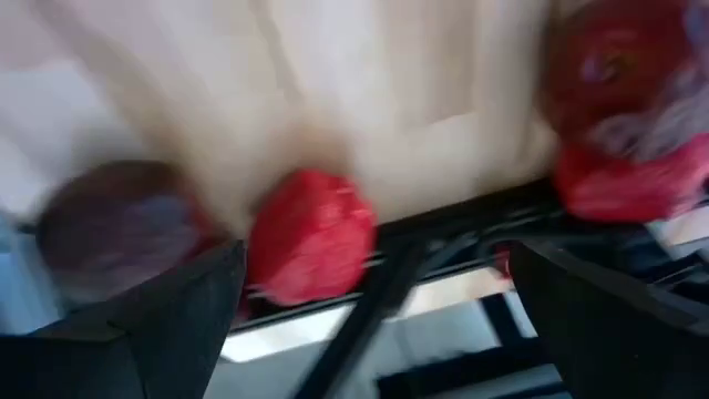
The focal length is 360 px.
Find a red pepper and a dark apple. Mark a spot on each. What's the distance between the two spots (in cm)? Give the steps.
Red pepper: pixel (311, 235), depth ≈ 20.1 cm
Dark apple: pixel (116, 226), depth ≈ 17.5 cm
Difference in the image plane ≈ 9.3 cm
Depth difference = 20.1 − 17.5 = 2.6 cm
Total distance = √(difference in the image plane² + depth difference²) = √(9.3² + 2.6²) = 9.7 cm
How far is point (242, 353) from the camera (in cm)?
38.2
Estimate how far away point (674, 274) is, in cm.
21.5
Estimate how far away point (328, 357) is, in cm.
23.1
